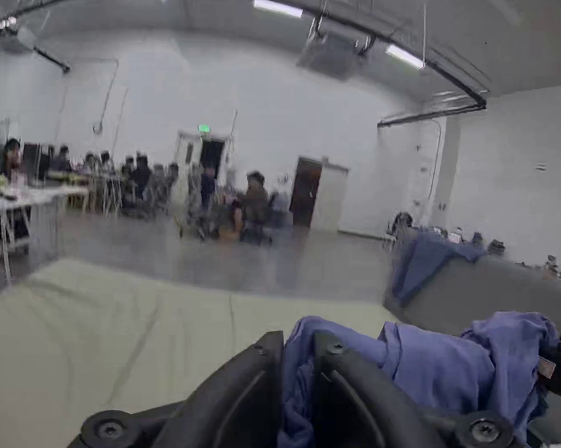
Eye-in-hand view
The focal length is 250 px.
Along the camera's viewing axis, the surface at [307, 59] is 354.7 cm out.
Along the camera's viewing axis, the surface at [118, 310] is 81.7 cm out.
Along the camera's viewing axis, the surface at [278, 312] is 114.5 cm out.
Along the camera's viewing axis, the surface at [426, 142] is 715.4 cm out.
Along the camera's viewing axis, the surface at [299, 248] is 485.0 cm out.
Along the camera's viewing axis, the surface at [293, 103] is 673.0 cm out.
